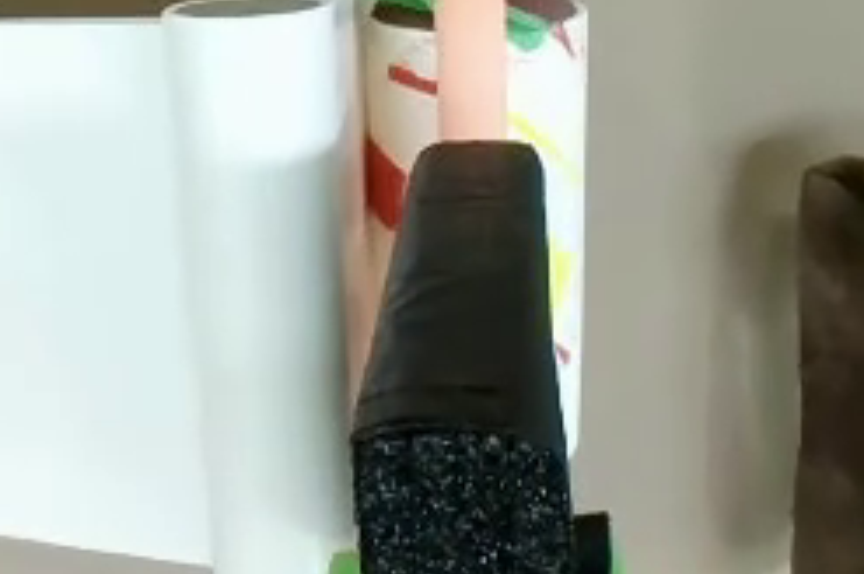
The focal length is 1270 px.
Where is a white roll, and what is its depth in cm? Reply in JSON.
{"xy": [264, 64], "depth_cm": 18.0}
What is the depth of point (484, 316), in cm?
13.6
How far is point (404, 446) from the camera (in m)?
0.11
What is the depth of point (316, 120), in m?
0.18
